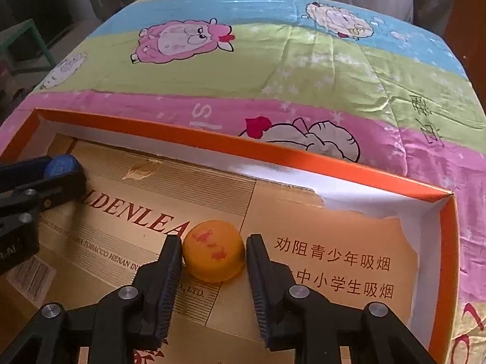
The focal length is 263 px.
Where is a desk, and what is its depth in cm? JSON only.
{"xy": [306, 63], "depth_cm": 21.2}
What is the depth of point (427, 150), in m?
0.151
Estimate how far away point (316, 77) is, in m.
0.201
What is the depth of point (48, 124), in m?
0.190
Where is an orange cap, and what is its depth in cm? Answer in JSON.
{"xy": [214, 256], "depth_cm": 11.1}
